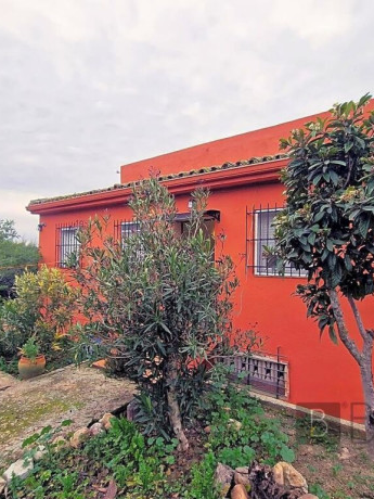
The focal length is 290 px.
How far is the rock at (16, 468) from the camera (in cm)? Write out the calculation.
Endpoints: (4, 478), (33, 460)
Actual size ≈ 37.5 cm
Size in pixels = √((33 − 4)² + (478 − 460)²) = 34 px
Distance = focal length × actual size / size in pixels = 290 × 37.5 / 34 = 319.9 cm
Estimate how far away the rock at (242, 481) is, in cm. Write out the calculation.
Endpoints: (235, 470), (248, 492)
Actual size ≈ 24.6 cm
Size in pixels = √((248 − 235)² + (492 − 470)²) = 26 px
Distance = focal length × actual size / size in pixels = 290 × 24.6 / 26 = 274.4 cm
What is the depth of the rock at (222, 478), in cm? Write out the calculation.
Endpoints: (225, 464), (221, 498)
Actual size ≈ 33.8 cm
Size in pixels = √((225 − 221)² + (498 − 464)²) = 34 px
Distance = focal length × actual size / size in pixels = 290 × 33.8 / 34 = 288.3 cm
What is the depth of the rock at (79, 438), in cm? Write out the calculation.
Endpoints: (70, 445), (88, 428)
Actual size ≈ 31.8 cm
Size in pixels = √((88 − 70)² + (445 − 428)²) = 25 px
Distance = focal length × actual size / size in pixels = 290 × 31.8 / 25 = 368.9 cm
